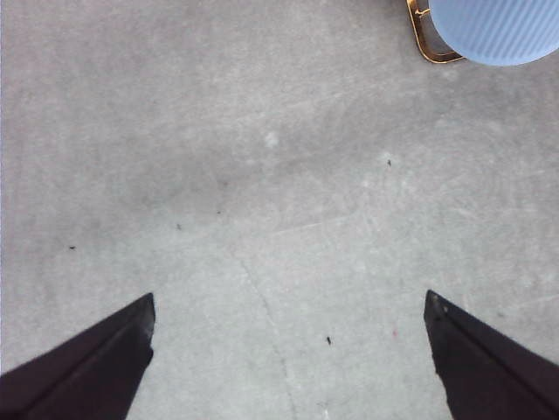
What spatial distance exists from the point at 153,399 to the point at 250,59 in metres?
0.24

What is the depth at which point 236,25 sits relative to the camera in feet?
0.89

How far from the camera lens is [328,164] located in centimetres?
26.7

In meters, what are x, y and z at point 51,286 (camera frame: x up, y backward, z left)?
(-0.052, -0.269, 0.161)

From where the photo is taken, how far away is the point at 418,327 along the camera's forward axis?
0.26 meters

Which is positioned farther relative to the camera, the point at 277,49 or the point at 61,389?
the point at 277,49

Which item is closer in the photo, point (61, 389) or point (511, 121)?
point (61, 389)

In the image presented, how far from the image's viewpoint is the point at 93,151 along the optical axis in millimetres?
270

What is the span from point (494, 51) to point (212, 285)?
0.22 m

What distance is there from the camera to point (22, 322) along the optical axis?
0.27 meters

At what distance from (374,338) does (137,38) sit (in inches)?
10.12

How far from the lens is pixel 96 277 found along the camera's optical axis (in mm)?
268

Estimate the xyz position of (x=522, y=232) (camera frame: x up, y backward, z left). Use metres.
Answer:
(-0.015, -0.262, -0.152)

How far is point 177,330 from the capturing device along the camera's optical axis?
0.27 metres

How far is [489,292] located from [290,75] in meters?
0.20

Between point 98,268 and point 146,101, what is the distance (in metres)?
0.12

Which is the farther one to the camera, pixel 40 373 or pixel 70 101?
pixel 70 101

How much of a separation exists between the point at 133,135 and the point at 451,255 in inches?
8.96

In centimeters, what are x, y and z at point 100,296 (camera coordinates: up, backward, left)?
(-5.8, -26.8, 12.7)

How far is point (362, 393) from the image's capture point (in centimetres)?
26.2

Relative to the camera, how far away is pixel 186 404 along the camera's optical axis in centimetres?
26.5
